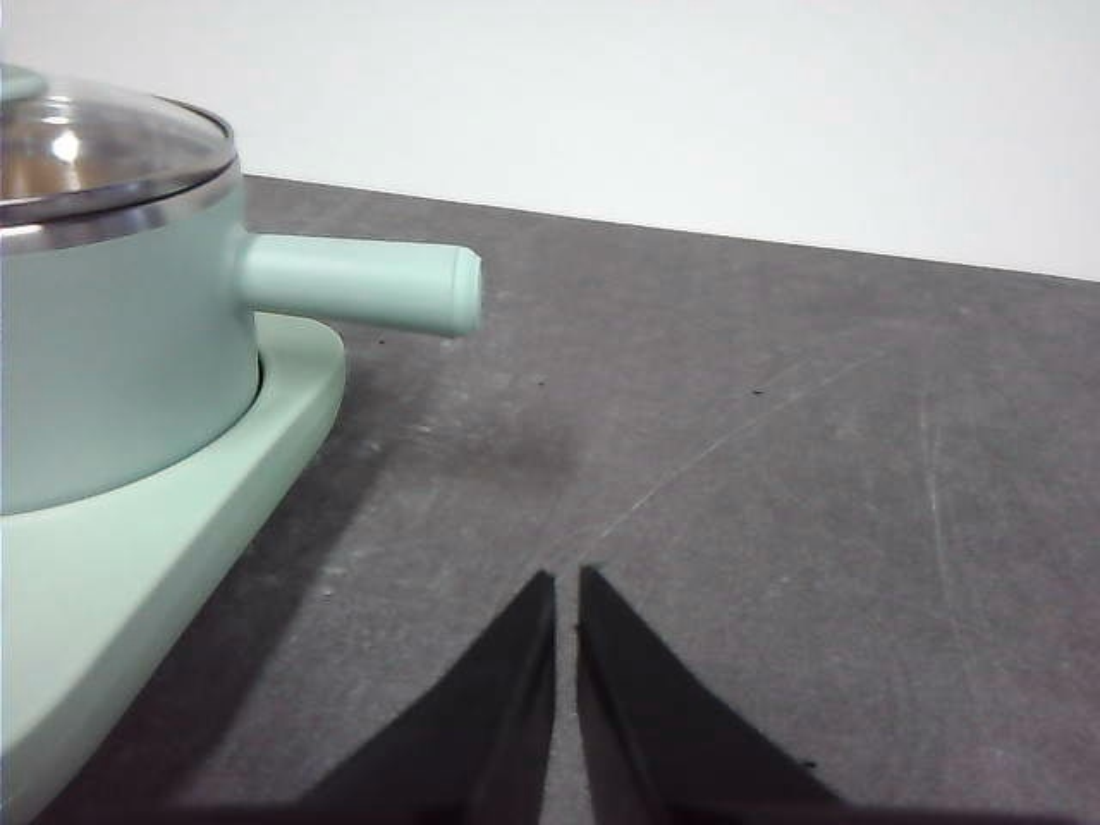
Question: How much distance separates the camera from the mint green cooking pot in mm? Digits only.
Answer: 224

